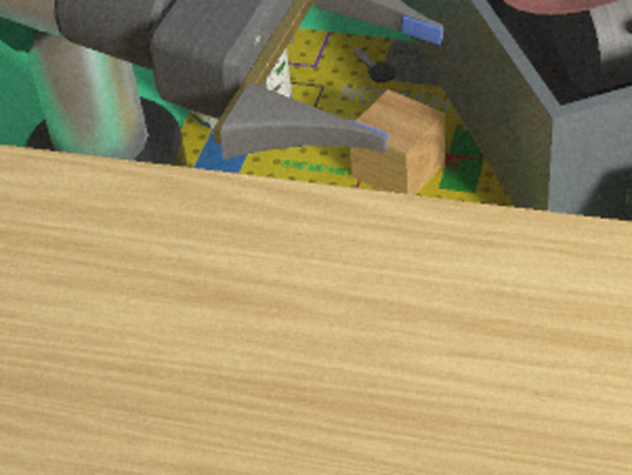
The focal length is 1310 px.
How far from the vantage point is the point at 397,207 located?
0.235 meters

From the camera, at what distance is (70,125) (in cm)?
85.6

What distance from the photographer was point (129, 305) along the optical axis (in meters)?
0.248

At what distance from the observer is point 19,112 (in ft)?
3.252

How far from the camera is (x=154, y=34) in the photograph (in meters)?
0.575

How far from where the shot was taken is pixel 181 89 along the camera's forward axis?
594mm

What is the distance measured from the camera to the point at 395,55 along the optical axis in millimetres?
1000

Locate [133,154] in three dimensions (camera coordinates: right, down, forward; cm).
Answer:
(-12.1, -5.6, 88.9)

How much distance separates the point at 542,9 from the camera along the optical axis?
2.835 feet

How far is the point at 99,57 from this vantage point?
82.2cm
